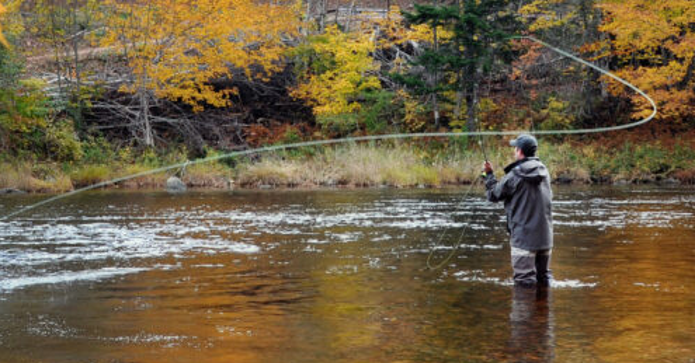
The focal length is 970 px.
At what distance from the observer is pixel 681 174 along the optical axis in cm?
2815

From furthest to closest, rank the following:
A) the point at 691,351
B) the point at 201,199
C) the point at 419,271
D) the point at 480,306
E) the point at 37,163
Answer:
the point at 37,163, the point at 201,199, the point at 419,271, the point at 480,306, the point at 691,351

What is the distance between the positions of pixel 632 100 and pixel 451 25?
6563mm

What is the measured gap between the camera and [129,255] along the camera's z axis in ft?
43.4

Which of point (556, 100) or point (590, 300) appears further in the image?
point (556, 100)

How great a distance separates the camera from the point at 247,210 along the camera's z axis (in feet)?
65.4

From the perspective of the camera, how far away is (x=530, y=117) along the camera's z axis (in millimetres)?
34549

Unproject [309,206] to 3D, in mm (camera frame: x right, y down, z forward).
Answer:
(-814, 540, 20862)

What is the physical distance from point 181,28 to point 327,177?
8244 millimetres

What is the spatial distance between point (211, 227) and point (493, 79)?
2289cm

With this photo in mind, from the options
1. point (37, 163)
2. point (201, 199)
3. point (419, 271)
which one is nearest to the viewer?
point (419, 271)

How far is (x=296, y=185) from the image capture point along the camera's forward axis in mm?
28020

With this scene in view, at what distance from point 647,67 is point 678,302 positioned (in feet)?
79.8

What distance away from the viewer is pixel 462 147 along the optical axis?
31.5 meters

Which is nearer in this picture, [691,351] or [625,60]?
[691,351]

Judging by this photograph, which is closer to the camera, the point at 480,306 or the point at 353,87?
the point at 480,306

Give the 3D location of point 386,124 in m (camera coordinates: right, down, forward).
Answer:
(1.42, -2.08, 35.21)

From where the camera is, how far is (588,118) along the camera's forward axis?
33968 mm

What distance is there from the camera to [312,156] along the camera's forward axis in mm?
31315

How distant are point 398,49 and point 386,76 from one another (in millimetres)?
1126

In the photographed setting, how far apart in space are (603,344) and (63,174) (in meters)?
23.3

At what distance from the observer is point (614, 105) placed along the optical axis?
112 ft

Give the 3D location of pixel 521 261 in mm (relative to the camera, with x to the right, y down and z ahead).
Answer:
(1768, 811, 10009)
